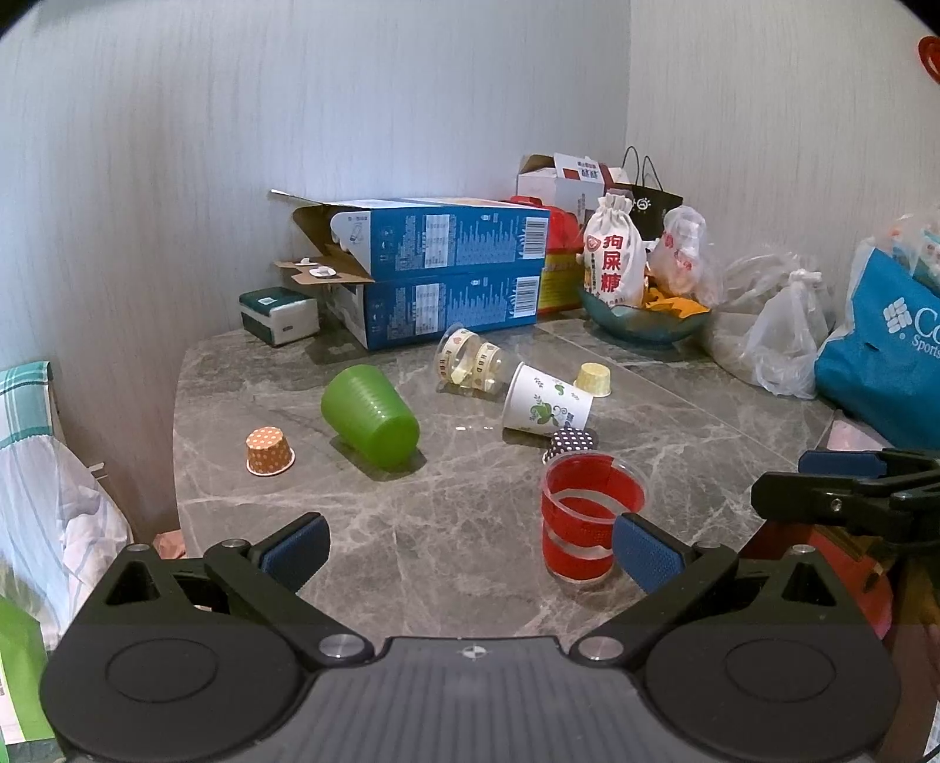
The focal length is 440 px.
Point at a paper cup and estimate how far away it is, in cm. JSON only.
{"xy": [547, 402], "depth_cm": 41.6}
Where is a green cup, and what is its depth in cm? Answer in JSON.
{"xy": [371, 416], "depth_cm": 37.5}
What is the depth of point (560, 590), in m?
0.287
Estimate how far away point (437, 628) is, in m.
0.258
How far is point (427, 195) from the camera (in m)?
0.813
